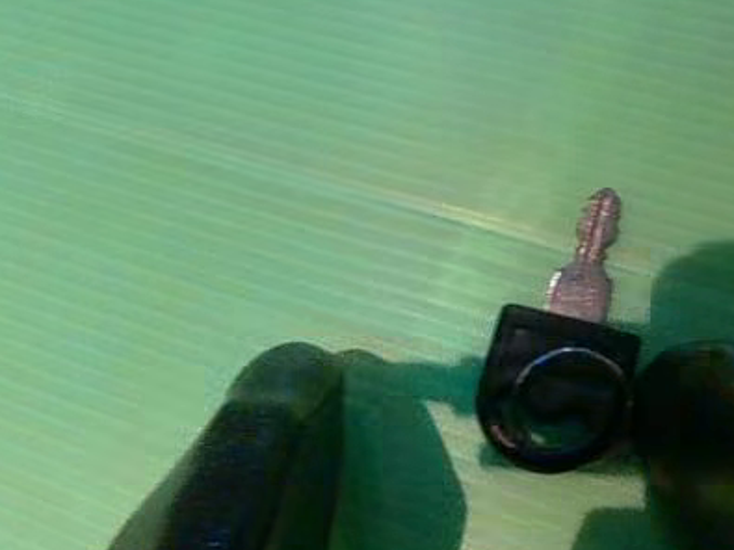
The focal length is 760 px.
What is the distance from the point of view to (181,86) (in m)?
0.141

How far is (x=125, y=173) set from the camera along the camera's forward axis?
0.139 meters

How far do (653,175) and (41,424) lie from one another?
0.348 feet

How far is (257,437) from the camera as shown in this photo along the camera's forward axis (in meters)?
0.071

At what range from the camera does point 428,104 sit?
12.4 centimetres

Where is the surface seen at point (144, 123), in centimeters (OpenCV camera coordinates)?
(-4.0, -2.7, 14.1)

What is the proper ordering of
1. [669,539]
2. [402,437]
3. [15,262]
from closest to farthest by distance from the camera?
[669,539] → [402,437] → [15,262]

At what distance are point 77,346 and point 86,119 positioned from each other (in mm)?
43

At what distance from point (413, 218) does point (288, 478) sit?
0.060 meters

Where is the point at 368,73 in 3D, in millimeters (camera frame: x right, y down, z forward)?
(1, -34, 129)

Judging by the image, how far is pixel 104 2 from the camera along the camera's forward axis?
0.499 feet

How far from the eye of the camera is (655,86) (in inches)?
4.44

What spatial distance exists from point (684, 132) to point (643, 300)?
0.027 m

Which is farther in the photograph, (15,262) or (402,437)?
(15,262)

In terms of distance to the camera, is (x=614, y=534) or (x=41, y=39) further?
(x=41, y=39)

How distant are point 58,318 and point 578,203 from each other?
0.295ft

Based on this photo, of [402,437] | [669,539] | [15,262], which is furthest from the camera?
[15,262]

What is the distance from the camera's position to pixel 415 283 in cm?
11.5

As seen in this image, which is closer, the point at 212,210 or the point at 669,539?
the point at 669,539

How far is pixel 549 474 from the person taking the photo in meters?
0.101

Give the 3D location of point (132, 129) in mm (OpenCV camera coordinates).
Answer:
(-42, -26, 141)

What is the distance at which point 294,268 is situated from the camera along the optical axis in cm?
12.3

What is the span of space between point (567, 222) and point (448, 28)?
4.0cm
